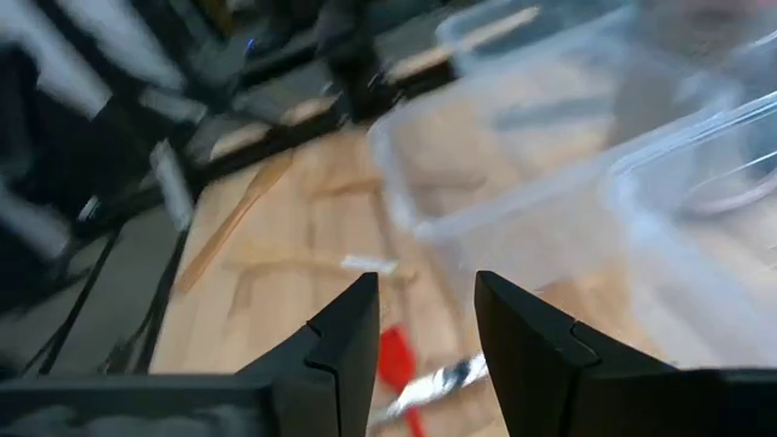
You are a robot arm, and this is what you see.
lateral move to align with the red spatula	Left: 0.5 inches
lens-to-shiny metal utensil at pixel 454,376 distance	13.3 inches
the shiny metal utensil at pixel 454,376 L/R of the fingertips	Right
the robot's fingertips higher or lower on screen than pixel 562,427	Higher
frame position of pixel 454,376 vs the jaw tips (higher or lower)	Lower
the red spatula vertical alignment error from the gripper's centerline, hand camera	Down: 7.7 inches
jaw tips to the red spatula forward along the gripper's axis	8.2 inches
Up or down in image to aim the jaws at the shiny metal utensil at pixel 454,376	Down
